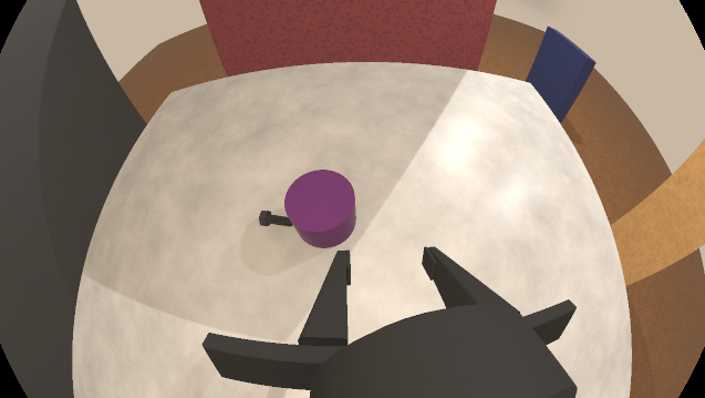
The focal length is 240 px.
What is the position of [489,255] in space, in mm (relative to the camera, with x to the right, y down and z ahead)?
(115, 47, 173)

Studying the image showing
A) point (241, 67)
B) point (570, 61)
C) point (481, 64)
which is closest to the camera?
point (241, 67)

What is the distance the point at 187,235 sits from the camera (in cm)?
19.2

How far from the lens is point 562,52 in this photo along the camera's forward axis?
2.992ft

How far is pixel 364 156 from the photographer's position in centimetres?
23.0

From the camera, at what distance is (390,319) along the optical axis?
15.3cm

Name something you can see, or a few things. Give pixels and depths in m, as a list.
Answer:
- cylinder [321, 207]: 0.164 m
- bolt [273, 220]: 0.188 m

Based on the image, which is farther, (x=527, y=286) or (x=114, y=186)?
(x=114, y=186)

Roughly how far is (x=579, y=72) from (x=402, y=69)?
152.5 cm

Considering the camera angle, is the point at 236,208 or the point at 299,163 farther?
the point at 299,163

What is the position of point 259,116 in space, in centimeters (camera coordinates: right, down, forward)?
(-11.7, -10.3, 27.2)

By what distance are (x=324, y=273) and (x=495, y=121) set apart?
271 mm

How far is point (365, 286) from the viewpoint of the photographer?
0.548ft

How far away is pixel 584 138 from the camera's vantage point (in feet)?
4.000

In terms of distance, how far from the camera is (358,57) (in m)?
0.544

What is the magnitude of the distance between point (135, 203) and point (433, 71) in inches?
18.21

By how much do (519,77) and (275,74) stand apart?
7.534 feet

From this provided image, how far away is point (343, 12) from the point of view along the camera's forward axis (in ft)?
1.430
